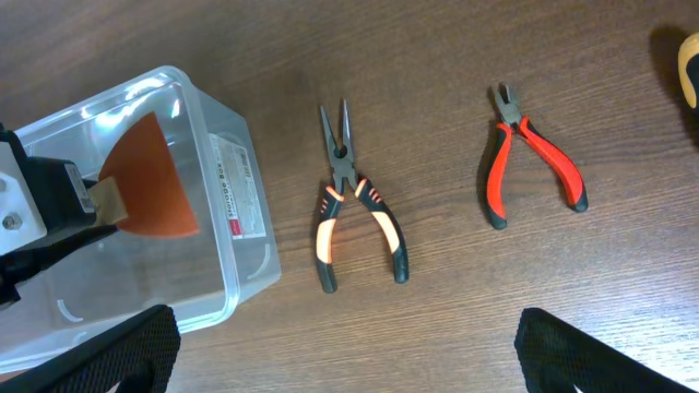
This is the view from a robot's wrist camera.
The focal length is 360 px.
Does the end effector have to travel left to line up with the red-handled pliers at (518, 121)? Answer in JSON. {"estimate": false}
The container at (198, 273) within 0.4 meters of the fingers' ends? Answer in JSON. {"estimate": true}
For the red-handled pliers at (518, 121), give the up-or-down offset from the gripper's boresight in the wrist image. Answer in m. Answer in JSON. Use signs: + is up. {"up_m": 0.010}
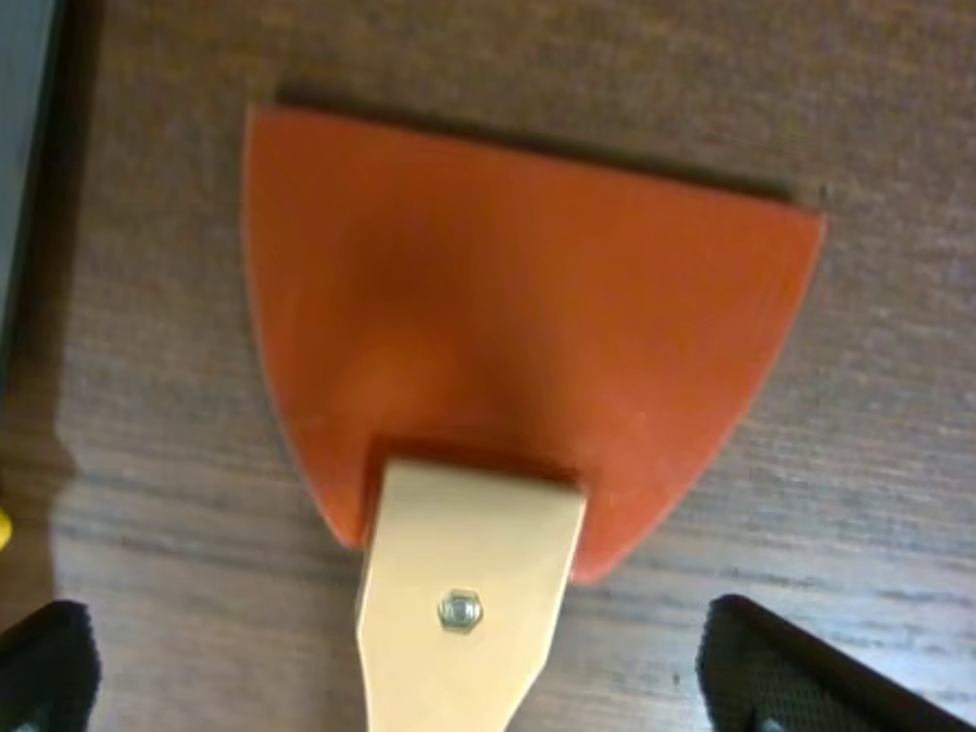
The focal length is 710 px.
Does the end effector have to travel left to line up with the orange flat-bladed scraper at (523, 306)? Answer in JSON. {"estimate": false}
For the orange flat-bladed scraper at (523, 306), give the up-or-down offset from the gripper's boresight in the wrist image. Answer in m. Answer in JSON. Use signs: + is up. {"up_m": 0.032}
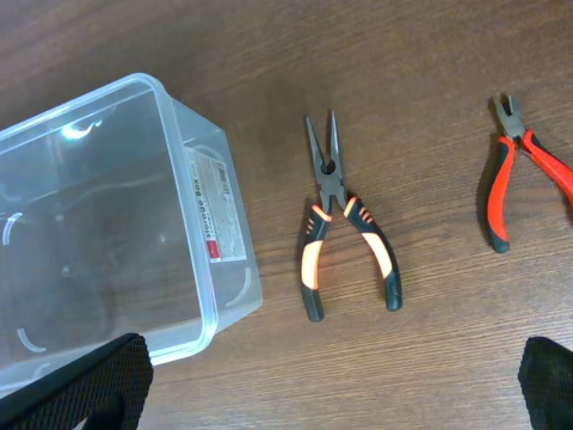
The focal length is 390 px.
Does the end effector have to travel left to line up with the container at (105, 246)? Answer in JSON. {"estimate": true}
